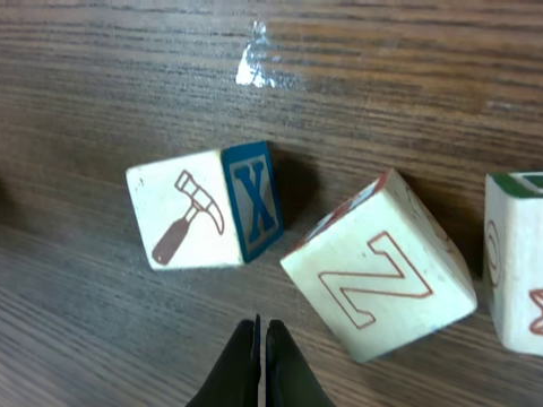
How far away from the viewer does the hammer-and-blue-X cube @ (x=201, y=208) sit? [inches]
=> Somewhere near 3.5 inches.
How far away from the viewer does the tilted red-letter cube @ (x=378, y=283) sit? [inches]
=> Somewhere near 3.0 inches.
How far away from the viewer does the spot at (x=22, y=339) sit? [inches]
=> Somewhere near 7.4 inches.
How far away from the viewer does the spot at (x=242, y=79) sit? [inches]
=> Somewhere near 4.3 inches.
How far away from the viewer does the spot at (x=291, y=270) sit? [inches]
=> Somewhere near 3.3 inches.
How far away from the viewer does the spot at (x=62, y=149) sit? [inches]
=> Somewhere near 5.7 inches.
